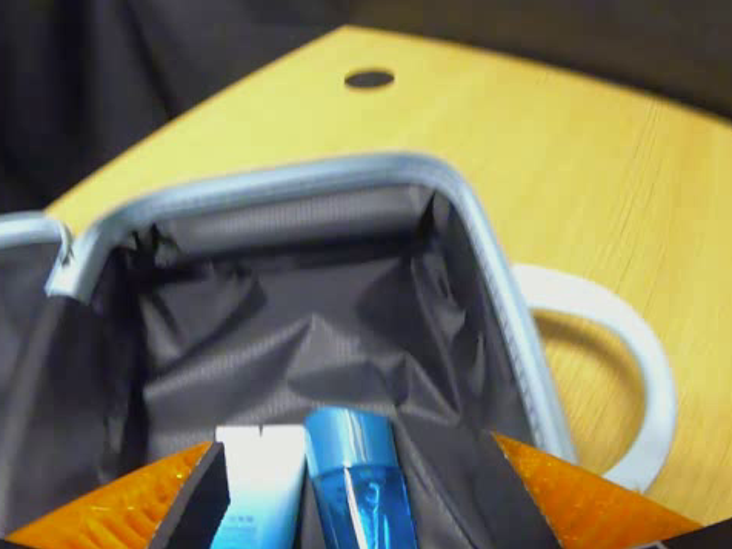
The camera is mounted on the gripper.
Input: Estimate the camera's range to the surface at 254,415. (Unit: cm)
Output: Depth: 24 cm.
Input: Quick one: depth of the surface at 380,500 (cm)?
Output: The depth is 18 cm.
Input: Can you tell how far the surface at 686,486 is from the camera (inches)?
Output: 8 in.
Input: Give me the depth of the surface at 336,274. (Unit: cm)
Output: About 31 cm from the camera.
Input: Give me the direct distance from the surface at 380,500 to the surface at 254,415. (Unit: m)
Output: I get 0.09 m.
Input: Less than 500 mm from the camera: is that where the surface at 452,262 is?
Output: yes
